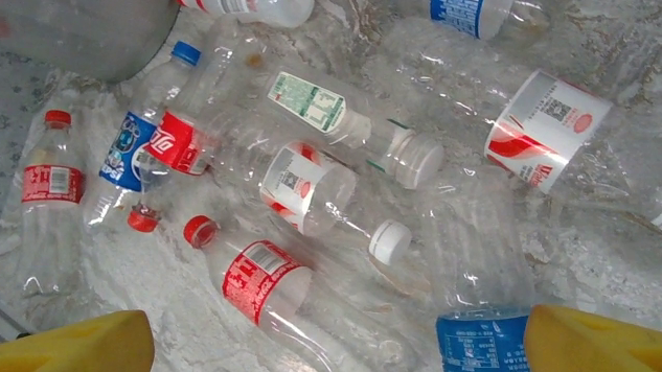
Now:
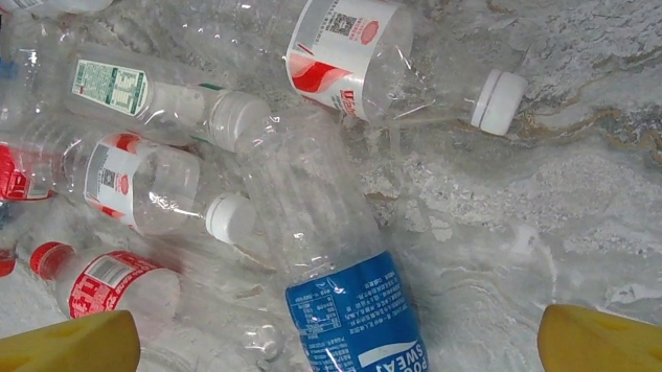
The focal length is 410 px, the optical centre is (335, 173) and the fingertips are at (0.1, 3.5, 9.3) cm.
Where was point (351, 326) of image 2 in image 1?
[509, 370]
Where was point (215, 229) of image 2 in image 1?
[379, 250]
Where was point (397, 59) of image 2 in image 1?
[601, 151]
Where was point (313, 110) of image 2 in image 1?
[492, 169]
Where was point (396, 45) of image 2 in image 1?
[606, 140]
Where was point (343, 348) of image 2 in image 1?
out of view
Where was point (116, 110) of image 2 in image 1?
[308, 123]
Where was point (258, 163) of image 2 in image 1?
[443, 207]
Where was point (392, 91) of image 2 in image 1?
[583, 175]
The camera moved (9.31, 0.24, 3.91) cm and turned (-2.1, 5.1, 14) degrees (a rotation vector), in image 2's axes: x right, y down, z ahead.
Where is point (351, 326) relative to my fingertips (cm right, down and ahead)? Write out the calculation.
In image 1: (509, 370)
Lens distortion: small
Corrected for the turn = (509, 370) rotated by (2.1, -5.1, -14) degrees = (504, 304)
Shift in x = 504 − 351 = 153 px
Pixels from centre = 504 − 335 = 169 px
Depth = (focal length × move right − pixels from centre × move ahead) / shift = (410 × 9.31 − 169 × 3.91) / 153 = (3817.1 − 660.79) / 153 = 3156.31 / 153 = 20.6 cm
Right of the camera = (x − centre x) × depth / focal length = (351 − 335) × 20.6 / 410 = 0.8 cm
Down from the camera = (y − centre y) × depth / focal length = (326 − 173) × 20.6 / 410 = 7.7 cm
Offset = (right, down, depth) − fingertips = (0.8, 7.7, 20.6) − (0.1, 3.5, 9.3) = (0.7, 4.2, 11.3) cm
Would the fingertips close on that exact spot? no
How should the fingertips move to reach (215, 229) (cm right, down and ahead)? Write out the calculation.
In image 1: (379, 250)
Lens distortion: small
Corrected for the turn = (379, 250) rotated by (2.1, -5.1, -14) degrees = (358, 226)
Shift in x = 358 − 215 = 143 px
Pixels from centre = 358 − 335 = 23 px
Depth = (focal length × move right − pixels from centre × move ahead) / shift = (410 × 9.31 − 23 × 3.91) / 143 = (3817.1 − 89.93) / 143 = 3727.17 / 143 = 26.1 cm
Right of the camera = (x − centre x) × depth / focal length = (215 − 335) × 26.1 / 410 = -7.6 cm
Down from the camera = (y − centre y) × depth / focal length = (229 − 173) × 26.1 / 410 = 3.6 cm
Offset = (right, down, depth) − fingertips = (-7.6, 3.6, 26.1) − (0.1, 3.5, 9.3) = (-7.7, 0.1, 16.8) cm
Would the fingertips close on that exact spot? no
